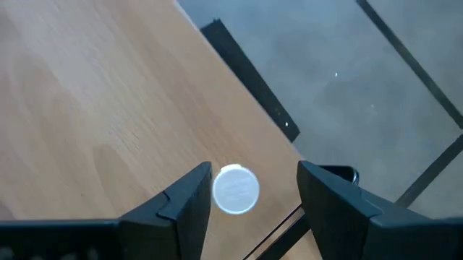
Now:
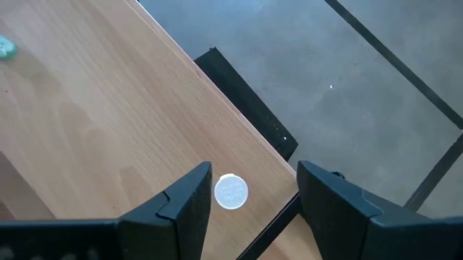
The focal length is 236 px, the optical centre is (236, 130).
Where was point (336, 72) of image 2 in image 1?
[343, 60]
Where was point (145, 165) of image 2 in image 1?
[129, 146]
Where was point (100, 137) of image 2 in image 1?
[72, 106]
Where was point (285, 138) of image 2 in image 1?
[287, 124]
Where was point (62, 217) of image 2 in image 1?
[14, 205]
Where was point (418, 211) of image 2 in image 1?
[411, 208]
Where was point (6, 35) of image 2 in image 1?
out of view
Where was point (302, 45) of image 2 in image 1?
[311, 28]
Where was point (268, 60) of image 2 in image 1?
[274, 40]
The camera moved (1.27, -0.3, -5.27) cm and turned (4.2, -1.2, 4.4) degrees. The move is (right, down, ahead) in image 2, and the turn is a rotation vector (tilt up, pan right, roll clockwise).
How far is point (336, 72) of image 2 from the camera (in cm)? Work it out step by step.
Same point in image 1: (343, 60)
Lens distortion: small
With the camera's turn undone = (343, 60) rotated by (-4.2, 1.2, -4.4) degrees = (342, 70)
Parallax in x = 342 - 336 = 6 px, too small to triangulate
Depth ≈ 144.0 cm
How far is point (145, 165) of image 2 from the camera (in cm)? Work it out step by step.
Same point in image 1: (129, 146)
Lens distortion: small
With the camera's turn undone = (129, 146) rotated by (-4.2, 1.2, -4.4) degrees = (136, 171)
Parallax in x = 136 - 145 = -9 px, too small to triangulate
Depth ≈ 24.3 cm
